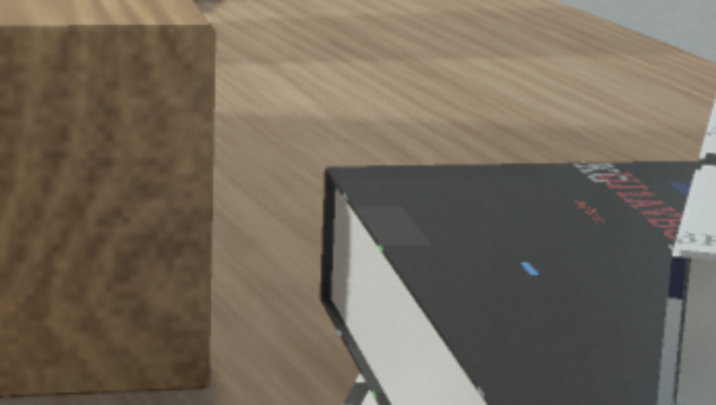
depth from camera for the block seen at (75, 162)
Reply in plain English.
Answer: Estimated at 39.1 centimetres.
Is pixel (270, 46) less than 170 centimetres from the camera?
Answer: yes
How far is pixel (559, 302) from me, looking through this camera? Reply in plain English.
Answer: I'd estimate 31.2 centimetres.
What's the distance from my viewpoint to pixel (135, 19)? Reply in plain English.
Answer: Somewhere near 39.2 centimetres.
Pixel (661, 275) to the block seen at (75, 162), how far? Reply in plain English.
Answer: About 12.8 centimetres.
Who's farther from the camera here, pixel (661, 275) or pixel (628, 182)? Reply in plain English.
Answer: Looks like pixel (628, 182).
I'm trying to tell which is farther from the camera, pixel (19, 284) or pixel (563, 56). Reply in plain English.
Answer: Pixel (563, 56), it's more distant.
